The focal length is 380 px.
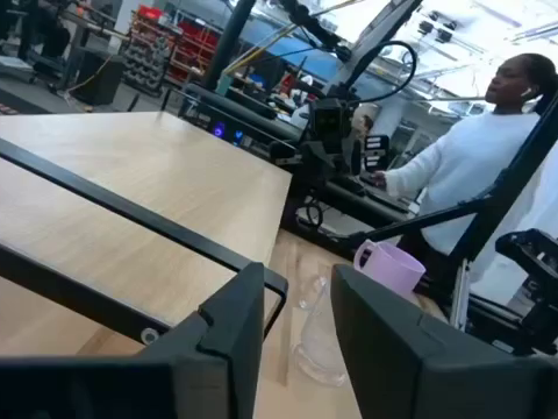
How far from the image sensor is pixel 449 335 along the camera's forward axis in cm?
6.5

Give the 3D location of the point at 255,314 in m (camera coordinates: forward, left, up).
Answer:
(0.078, 0.005, -0.022)

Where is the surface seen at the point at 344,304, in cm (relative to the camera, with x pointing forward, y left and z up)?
(9.2, -1.6, -2.3)

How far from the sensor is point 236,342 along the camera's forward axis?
0.201 feet

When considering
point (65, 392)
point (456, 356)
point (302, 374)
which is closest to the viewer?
point (65, 392)

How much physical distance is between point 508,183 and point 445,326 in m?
0.746

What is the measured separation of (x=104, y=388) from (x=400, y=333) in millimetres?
49

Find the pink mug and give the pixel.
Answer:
[390, 268]

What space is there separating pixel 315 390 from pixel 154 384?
12.02 inches

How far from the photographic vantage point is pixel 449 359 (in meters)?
0.057

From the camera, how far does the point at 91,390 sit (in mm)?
34

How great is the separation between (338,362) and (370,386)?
28.9 centimetres

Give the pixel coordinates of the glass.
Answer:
[314, 332]

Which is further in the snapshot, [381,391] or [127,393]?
[381,391]

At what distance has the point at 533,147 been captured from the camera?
2.190 feet

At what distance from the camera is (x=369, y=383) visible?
0.258 feet

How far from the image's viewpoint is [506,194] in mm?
708

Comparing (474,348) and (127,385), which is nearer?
(127,385)

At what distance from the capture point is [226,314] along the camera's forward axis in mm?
72
